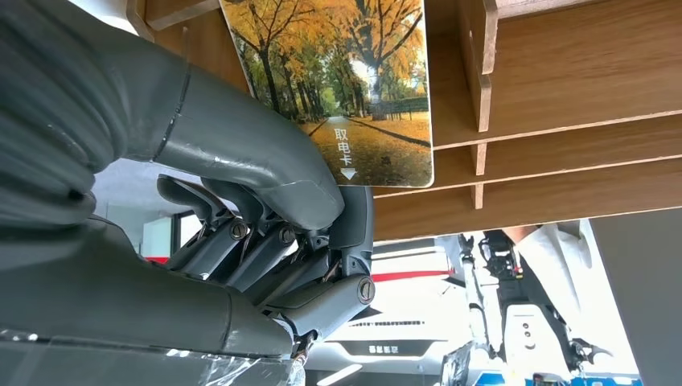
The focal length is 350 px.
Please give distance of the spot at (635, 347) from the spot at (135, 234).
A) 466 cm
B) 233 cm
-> A
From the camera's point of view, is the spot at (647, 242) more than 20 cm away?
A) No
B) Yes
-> B
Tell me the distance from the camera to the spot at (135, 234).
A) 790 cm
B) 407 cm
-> B
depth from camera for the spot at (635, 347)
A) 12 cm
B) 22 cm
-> B
